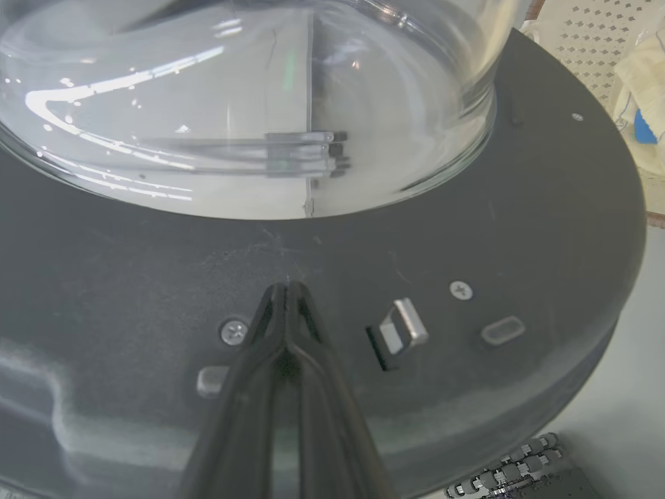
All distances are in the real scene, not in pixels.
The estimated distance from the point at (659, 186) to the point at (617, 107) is 10.1 centimetres.
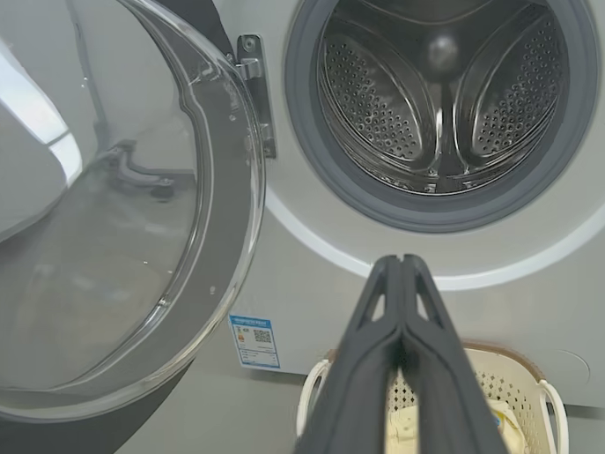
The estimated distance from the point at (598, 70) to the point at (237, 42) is 36.3 centimetres.
